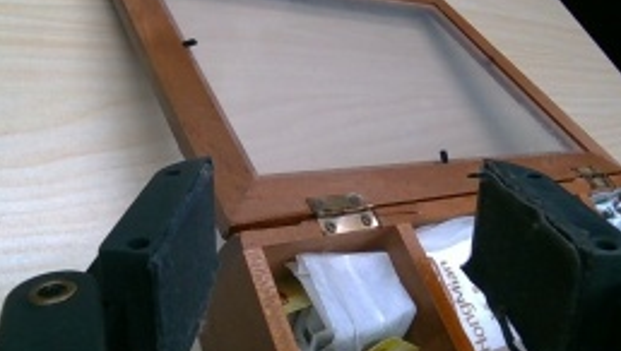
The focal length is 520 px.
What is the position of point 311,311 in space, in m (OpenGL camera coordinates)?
(0.000, -0.045, -0.172)

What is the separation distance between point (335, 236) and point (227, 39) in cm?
13.9

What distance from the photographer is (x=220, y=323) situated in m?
0.169

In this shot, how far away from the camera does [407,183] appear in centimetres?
21.1

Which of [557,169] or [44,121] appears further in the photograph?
[557,169]

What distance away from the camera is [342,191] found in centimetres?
19.2

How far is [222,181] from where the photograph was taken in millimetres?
172

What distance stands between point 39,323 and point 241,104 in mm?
188

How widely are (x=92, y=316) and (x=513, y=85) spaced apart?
1.098 ft

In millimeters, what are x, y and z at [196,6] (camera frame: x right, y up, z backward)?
(-60, 89, -271)

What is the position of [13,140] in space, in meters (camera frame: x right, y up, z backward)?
(-0.111, 0.013, -0.193)

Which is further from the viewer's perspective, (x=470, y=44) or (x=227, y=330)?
(x=470, y=44)

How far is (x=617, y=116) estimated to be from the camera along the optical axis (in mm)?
484

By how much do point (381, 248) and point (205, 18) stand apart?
15.6 cm

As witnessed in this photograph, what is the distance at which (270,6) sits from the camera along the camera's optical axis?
0.304 meters

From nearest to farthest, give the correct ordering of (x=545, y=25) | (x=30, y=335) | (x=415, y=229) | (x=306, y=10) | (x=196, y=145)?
1. (x=30, y=335)
2. (x=196, y=145)
3. (x=415, y=229)
4. (x=306, y=10)
5. (x=545, y=25)

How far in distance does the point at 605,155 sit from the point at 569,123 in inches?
1.12

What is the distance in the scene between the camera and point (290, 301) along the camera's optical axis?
17.1cm

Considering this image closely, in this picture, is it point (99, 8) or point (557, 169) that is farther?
point (557, 169)

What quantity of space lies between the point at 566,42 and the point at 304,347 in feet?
1.605

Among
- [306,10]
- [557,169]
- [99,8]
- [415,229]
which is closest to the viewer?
[415,229]

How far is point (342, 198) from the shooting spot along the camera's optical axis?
0.618ft

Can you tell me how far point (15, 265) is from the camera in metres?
0.169
